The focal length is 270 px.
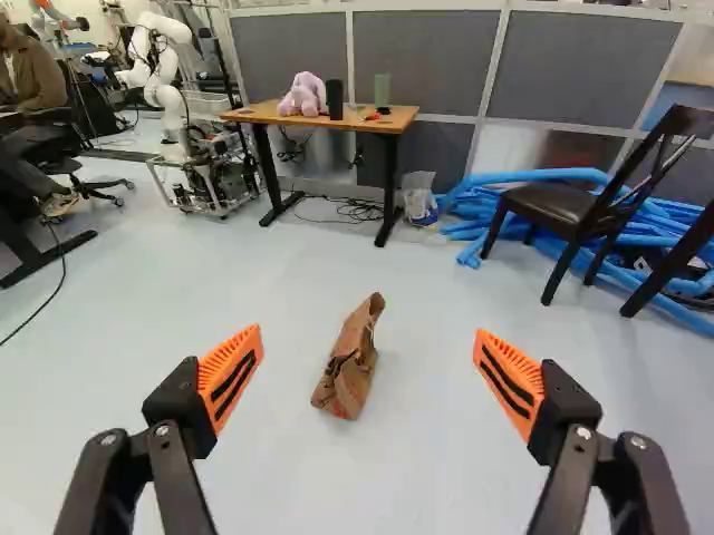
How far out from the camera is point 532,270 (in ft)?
5.203

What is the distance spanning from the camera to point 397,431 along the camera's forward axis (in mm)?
920

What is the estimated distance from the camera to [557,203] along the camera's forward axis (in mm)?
1296

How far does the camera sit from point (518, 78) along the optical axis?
1475 mm

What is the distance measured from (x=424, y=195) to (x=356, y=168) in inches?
24.01

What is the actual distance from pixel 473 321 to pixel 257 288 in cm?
113.5

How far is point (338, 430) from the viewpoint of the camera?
3.018 feet

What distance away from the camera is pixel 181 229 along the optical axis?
1.902m

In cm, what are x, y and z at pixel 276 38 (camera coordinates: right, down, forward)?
(-55.9, -148.1, 160.8)

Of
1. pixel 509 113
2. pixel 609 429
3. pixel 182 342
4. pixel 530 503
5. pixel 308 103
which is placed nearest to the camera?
pixel 530 503

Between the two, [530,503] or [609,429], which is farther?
[609,429]

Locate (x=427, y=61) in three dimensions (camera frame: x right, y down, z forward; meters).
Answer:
(0.352, -1.262, 1.527)

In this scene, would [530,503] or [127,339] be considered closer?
[530,503]

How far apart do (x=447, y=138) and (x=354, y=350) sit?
159.9cm

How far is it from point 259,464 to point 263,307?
69.9cm

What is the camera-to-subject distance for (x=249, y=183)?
2111 millimetres

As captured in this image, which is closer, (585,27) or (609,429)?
(609,429)

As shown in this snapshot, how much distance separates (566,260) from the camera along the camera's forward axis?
1218 mm

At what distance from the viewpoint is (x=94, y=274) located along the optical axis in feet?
5.004

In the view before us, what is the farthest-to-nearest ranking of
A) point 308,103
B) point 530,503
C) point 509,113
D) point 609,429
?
point 509,113, point 308,103, point 609,429, point 530,503

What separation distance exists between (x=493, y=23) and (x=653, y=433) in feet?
6.508

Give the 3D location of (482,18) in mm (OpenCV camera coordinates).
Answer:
(607, -1373, 1361)

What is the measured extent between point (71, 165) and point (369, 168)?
7.341ft
